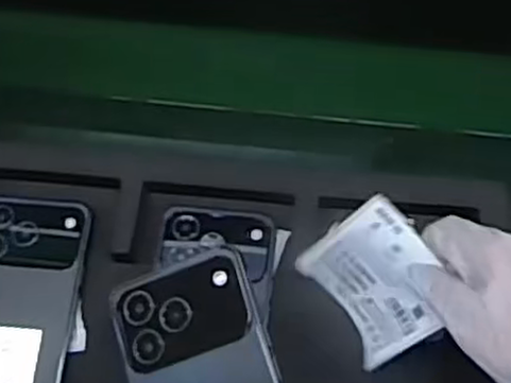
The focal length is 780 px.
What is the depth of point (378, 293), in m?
0.453
